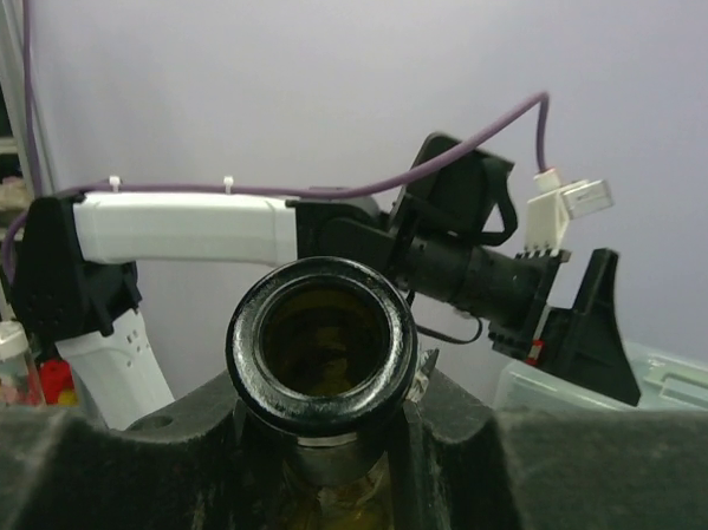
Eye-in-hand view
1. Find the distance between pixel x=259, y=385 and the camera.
Approx. 7.0 cm.
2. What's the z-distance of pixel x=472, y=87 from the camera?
Approx. 64.9 cm.
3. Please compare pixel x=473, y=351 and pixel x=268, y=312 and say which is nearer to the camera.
Pixel x=268, y=312.
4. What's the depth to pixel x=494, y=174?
Approx. 32.8 cm.
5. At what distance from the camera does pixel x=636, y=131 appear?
Approx. 64.5 cm.
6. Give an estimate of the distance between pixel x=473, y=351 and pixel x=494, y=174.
Approx. 48.1 cm.
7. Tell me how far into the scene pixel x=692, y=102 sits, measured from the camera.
Approx. 62.7 cm.
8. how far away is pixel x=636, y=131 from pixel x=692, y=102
Approx. 7.7 cm.
